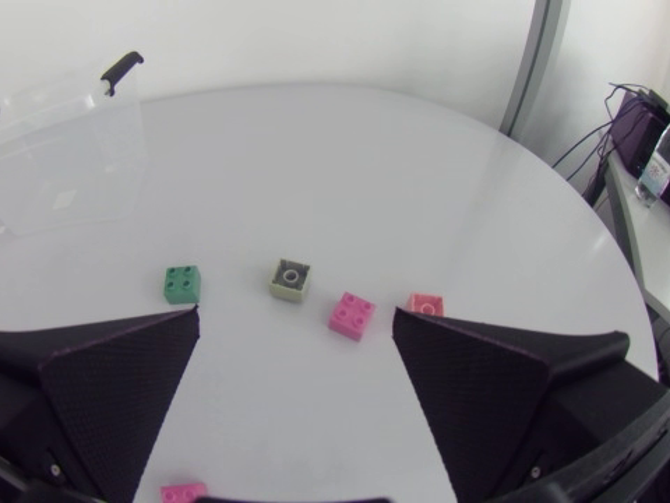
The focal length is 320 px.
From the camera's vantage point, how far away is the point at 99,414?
45mm

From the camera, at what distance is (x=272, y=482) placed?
0.626ft

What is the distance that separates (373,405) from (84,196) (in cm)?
37.7

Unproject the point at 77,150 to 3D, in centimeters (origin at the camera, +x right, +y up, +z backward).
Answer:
(-24.4, 9.5, -21.8)

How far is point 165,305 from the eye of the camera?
0.273m

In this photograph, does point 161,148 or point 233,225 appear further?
point 161,148

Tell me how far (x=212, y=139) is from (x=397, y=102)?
380mm

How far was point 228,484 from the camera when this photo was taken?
0.604 feet

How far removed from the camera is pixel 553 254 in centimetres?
36.4

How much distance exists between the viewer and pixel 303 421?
225 millimetres

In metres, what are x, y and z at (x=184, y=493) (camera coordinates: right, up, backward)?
(-0.102, -0.180, -0.162)

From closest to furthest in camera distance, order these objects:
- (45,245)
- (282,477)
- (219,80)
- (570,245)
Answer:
(282,477), (45,245), (570,245), (219,80)

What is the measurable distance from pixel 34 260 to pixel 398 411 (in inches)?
18.18

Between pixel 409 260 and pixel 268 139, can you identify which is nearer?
pixel 409 260

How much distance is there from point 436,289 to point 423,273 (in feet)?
0.076

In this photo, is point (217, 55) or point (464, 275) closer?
point (464, 275)

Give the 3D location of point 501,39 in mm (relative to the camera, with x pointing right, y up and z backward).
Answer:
(459, 539, -613)

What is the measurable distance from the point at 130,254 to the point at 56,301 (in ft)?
0.362

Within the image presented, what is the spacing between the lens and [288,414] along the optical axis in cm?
22.8

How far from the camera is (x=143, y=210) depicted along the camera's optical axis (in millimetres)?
350

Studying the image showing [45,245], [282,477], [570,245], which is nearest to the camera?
[282,477]

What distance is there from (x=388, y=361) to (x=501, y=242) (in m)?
0.222

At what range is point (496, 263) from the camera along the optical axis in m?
0.345
